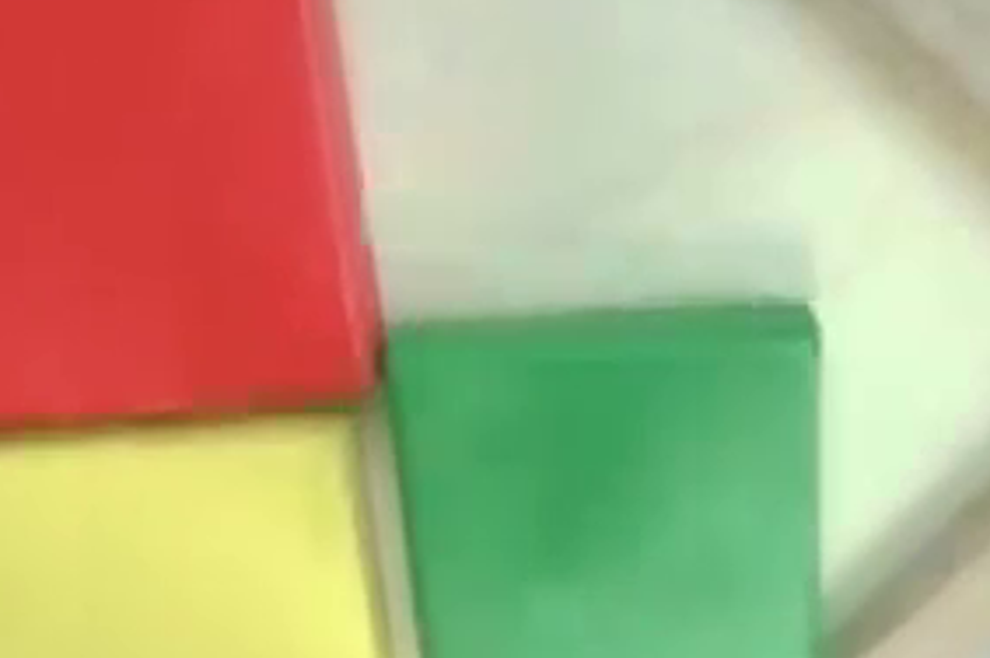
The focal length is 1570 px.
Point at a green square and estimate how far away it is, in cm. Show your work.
Location: (606, 502)
Edges: (403, 507), (819, 496)
Size in the image = sqrt((819 - 403)^2 + (507 - 496)^2) = 416 px
Actual size: about 3.5 cm
Distance from the camera = focal length * actual size / size in the image = 1570 * 3.5 / 416 = 13.2 cm
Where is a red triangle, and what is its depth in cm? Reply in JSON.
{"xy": [43, 176], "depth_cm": 12.2}
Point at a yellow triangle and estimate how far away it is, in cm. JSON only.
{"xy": [43, 635], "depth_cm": 14.1}
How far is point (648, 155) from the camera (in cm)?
12.7
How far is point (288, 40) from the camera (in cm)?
11.7
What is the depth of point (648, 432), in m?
0.130
